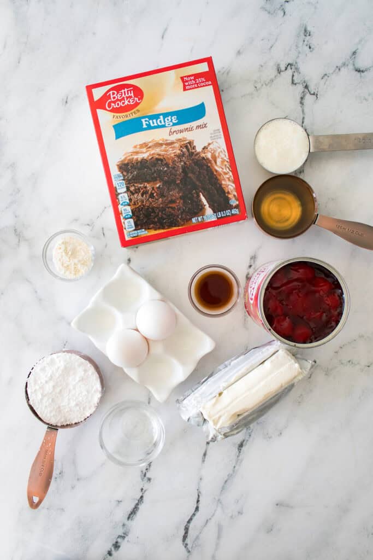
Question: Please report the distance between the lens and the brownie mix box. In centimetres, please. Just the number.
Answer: 70.6

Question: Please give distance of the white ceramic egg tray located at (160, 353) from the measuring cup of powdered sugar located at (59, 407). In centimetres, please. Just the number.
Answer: 12.9

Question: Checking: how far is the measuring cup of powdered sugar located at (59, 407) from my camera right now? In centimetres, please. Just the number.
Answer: 71.0

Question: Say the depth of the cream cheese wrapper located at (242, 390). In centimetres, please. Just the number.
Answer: 65.7

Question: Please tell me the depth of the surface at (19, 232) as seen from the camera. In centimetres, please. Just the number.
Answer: 74.5

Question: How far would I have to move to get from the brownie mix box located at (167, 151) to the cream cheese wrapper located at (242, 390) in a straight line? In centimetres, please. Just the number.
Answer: 27.6

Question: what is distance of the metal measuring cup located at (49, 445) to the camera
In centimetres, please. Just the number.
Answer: 72.3

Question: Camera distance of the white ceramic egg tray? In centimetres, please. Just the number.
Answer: 71.8

